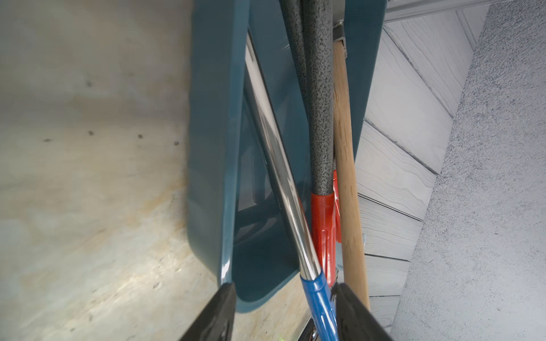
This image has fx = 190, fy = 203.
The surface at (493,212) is 12.4 inches above the table.
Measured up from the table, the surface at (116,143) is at 0.0 inches.
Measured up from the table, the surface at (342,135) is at 3.0 inches.
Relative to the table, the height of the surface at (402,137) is 4.1 inches.
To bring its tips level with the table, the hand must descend 4.0 inches.
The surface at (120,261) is 0.0 inches above the table.
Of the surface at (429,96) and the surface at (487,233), the surface at (429,96) is lower.
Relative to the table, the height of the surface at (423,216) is 7.8 inches.
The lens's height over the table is 5.5 inches.
